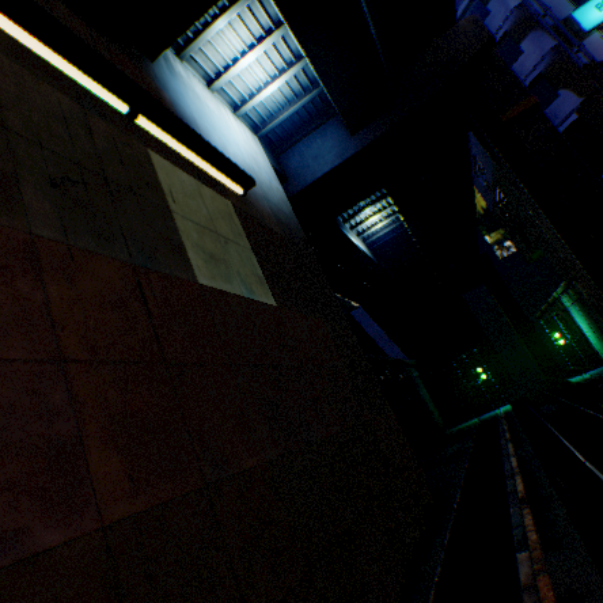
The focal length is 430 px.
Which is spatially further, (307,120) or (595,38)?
(595,38)

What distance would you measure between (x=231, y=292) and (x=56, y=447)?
4.86 m

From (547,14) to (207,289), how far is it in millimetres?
23115

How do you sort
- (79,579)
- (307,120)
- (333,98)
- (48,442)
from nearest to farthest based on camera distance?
1. (79,579)
2. (48,442)
3. (333,98)
4. (307,120)

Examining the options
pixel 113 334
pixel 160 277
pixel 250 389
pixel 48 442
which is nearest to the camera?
pixel 48 442

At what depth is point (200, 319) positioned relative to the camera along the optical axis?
21.6ft

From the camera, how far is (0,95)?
508 cm

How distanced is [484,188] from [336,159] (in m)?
22.4

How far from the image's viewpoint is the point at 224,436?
5.65m

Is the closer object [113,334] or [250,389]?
[113,334]

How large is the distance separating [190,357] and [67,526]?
2.79m

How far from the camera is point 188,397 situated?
17.7 ft

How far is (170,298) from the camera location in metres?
6.16

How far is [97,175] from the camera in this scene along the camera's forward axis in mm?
6073

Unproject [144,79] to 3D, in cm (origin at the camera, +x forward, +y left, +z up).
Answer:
(981, 367, 514)

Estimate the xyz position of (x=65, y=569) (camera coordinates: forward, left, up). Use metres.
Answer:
(3.10, 1.75, -1.98)

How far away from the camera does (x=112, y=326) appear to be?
480cm

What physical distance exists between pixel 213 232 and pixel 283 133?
39.7 feet

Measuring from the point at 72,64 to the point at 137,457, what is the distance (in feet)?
11.9

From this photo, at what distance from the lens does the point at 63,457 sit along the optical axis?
351cm

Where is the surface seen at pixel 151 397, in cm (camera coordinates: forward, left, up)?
(480, 171, -108)

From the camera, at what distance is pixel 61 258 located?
463cm

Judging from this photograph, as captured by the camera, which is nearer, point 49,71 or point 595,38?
point 49,71
